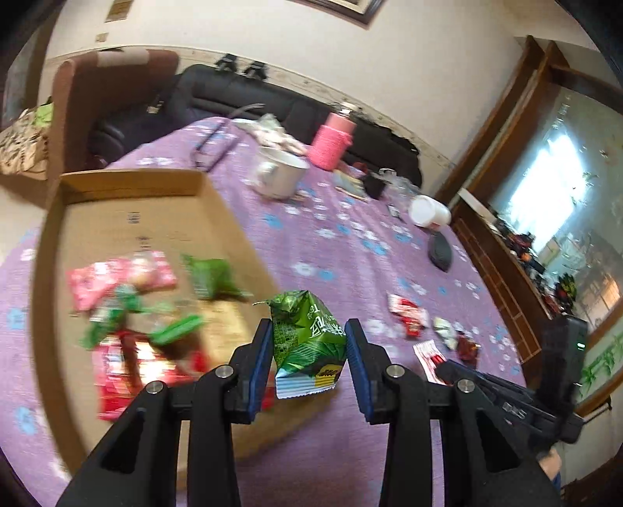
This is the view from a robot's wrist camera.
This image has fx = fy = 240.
Input: Of the two, the spot at pixel column 347, row 225 and the spot at pixel column 460, row 196, which one is farther back?
Output: the spot at pixel column 460, row 196
Input: Determine whether the spot at pixel column 395, row 119 or the spot at pixel column 363, row 199 is closer to the camera.
Output: the spot at pixel column 363, row 199
Input: Which is nearer to us in this shot, the spot at pixel column 420, row 197 or the spot at pixel column 326, row 84?
Output: the spot at pixel column 420, row 197
Input: So how far away from us is the spot at pixel column 288, row 74 in this picture? Round it. Say it as you would aloud.
Output: one hundred twenty-seven centimetres
Input: how far the spot at pixel column 326, row 84 from the spot at pixel column 347, row 225
Round it. Say it as you would aloud.
Output: one hundred forty-eight centimetres
